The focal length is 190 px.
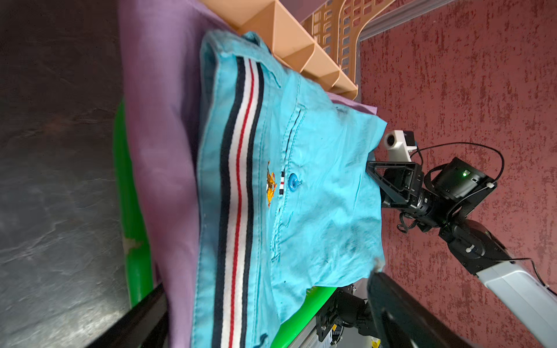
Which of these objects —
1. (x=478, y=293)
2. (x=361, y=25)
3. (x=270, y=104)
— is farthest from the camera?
(x=478, y=293)

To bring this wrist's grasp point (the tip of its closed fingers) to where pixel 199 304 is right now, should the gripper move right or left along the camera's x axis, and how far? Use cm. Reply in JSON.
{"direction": "left", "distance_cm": 3.4}

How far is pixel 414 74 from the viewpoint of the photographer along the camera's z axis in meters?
0.628

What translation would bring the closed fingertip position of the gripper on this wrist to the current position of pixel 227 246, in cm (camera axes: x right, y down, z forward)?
(-2.3, -1.8, -0.4)

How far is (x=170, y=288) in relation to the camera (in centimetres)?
7.9

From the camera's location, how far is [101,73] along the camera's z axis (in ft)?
0.567

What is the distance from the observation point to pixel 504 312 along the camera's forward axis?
53.9 centimetres

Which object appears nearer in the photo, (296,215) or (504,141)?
(296,215)

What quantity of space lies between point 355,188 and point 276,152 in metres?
0.196

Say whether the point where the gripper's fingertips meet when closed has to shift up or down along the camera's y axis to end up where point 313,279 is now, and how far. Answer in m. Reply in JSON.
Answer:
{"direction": "down", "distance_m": 0.063}

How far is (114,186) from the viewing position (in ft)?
0.590

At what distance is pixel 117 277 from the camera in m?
0.181

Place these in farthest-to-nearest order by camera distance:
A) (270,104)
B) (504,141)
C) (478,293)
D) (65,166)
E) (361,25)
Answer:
(478,293)
(504,141)
(361,25)
(65,166)
(270,104)

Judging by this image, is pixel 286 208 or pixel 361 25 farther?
pixel 361 25

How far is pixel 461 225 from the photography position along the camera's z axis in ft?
1.084

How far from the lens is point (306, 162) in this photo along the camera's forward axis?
20.0 cm

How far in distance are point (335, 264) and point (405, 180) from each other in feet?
0.606

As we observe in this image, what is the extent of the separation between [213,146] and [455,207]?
442 mm

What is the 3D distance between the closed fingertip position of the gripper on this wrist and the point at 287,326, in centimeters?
14.8

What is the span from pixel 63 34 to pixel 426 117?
79.5cm

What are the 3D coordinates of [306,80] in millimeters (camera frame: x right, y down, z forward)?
(25, -73, 166)

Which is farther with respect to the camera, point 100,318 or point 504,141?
point 504,141

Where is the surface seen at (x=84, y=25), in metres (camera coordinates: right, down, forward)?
(-0.163, -0.117, 0.165)

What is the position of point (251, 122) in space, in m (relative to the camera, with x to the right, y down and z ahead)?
(-0.013, -0.023, 0.098)

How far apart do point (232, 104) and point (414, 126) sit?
0.734 m

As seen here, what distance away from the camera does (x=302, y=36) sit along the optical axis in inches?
10.04

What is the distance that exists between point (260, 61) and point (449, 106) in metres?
0.723
